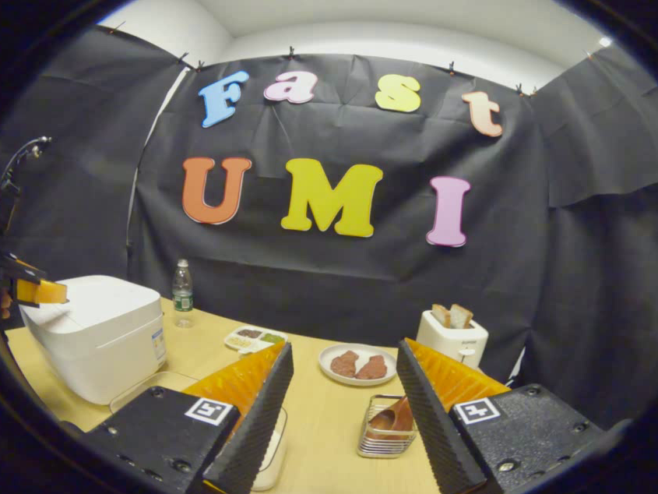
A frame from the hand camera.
Prompt: Judging by depth only, is the spot at [196, 129] nearer to the viewer than the holder located at [387, 428]? (Y/N)
Response: N

Prompt: How far from the holder located at [387, 428] is the spot at [378, 324]? No need to be exact. Spell it out.
Response: six hundred sixty-eight millimetres

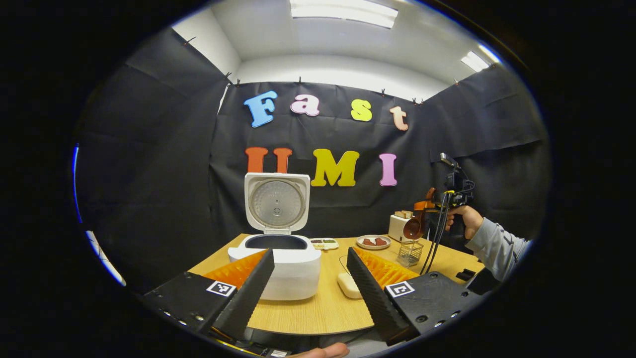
Prompt: Judging by depth only, is the small pale block located at [348, 285] nearer to the viewer than the rice cooker located at [290, 268]? (Y/N)
Response: N

Prompt: How far from the small pale block located at [348, 285] is the spot at [330, 298]? No need to be exact. Spell it out.
Response: sixty-nine millimetres

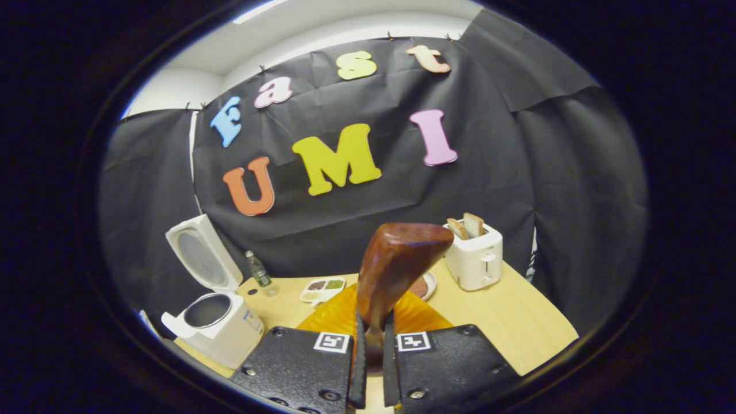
Prompt: Judging by depth only, is the wooden spoon located at [397, 258] nearer to the viewer than the spot at [243, 126]? (Y/N)
Response: Y

Prompt: How far from the divided tray located at [322, 288] is the wooden spoon located at [397, 258]? No need to be exact. Spell it out.
Response: six hundred thirty-three millimetres

